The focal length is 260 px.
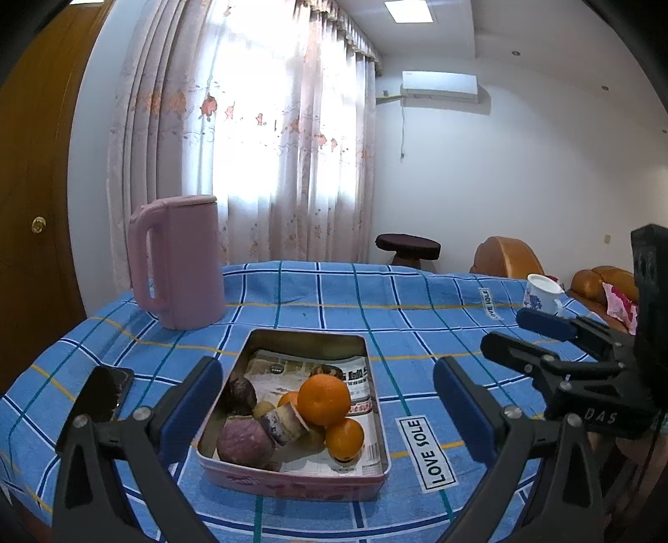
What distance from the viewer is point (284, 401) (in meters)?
0.223

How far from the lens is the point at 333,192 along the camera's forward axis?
197.1 centimetres

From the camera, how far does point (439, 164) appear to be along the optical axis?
221.2 centimetres

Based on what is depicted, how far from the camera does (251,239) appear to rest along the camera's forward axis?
1299 mm

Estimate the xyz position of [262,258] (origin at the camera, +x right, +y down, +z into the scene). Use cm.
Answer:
(-37.0, -15.5, 143.8)

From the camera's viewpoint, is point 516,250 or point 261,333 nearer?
point 261,333

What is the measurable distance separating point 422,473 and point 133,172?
3.472ft

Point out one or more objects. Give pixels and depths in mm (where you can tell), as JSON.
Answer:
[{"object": "black phone", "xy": [105, 393]}, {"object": "pink kettle", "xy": [180, 263], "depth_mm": 349}, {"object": "purple sweet potato", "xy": [244, 441], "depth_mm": 161}, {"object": "dark round fruit", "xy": [242, 395], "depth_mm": 226}, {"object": "pink metal tin", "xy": [292, 487], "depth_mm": 143}]

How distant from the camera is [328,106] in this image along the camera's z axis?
1.578m

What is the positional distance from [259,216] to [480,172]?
2166mm

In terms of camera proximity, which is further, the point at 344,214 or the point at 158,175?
the point at 344,214

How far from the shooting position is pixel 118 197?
24.00 inches

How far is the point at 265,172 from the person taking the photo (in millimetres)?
1291

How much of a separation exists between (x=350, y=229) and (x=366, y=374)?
2076 millimetres

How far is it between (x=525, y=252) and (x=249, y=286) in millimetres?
1606

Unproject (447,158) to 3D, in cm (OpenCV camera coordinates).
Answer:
(122.7, -128.7, 215.4)

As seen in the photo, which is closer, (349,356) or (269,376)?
(269,376)

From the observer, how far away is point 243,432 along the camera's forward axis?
167 millimetres
